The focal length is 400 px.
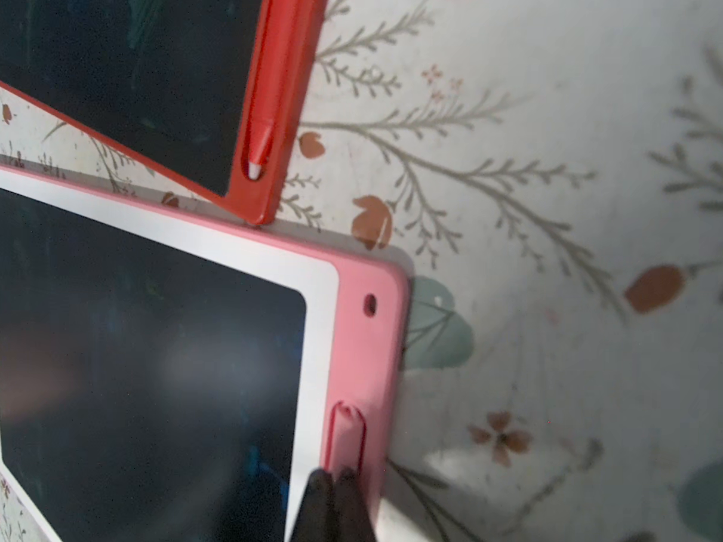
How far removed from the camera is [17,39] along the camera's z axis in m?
0.166

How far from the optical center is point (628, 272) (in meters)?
0.068

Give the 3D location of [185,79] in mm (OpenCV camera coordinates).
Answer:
(-51, -51, 111)

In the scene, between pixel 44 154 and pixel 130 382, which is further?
pixel 44 154

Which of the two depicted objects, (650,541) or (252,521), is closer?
(650,541)

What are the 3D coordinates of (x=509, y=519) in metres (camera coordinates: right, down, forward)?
(0.030, 0.047, 0.084)

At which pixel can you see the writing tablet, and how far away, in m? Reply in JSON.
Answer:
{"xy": [141, 377], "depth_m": 0.140}

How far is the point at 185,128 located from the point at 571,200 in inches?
3.99

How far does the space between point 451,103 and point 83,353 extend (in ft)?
0.555

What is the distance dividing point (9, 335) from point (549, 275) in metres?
0.264

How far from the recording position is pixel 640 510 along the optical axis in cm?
7.2

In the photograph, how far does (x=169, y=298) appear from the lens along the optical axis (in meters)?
0.125

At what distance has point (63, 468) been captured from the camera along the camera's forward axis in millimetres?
189

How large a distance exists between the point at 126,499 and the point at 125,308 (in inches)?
3.01

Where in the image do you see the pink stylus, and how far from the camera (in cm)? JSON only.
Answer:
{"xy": [344, 429], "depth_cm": 9.6}

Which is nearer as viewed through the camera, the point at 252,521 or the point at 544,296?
the point at 544,296

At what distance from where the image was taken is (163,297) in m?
0.126

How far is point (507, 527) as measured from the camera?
0.275ft

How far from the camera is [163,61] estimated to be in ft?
0.379
